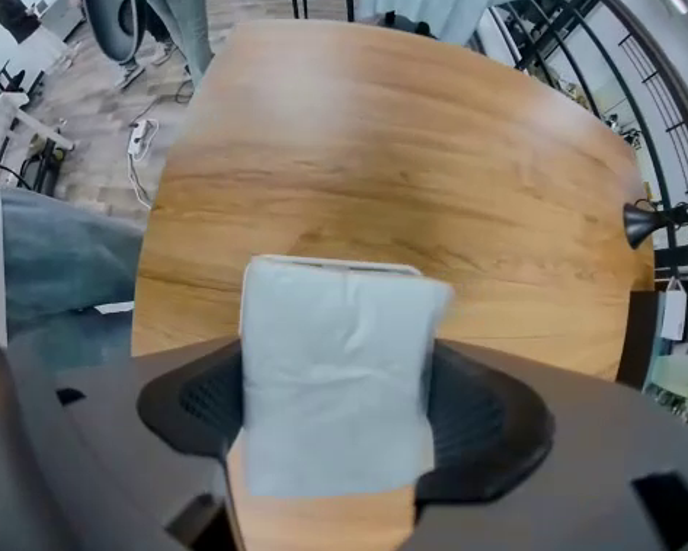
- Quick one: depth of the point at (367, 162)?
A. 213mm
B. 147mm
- A
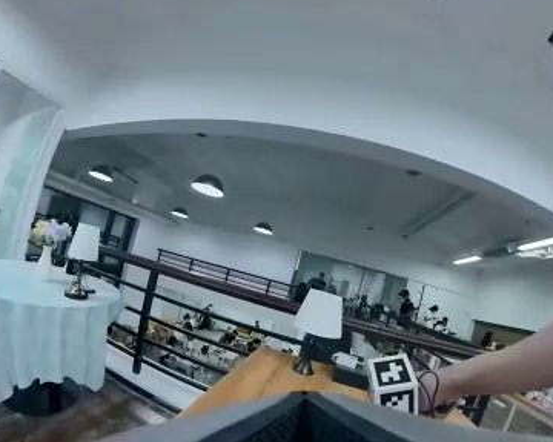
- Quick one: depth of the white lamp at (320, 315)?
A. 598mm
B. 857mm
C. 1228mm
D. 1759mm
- B
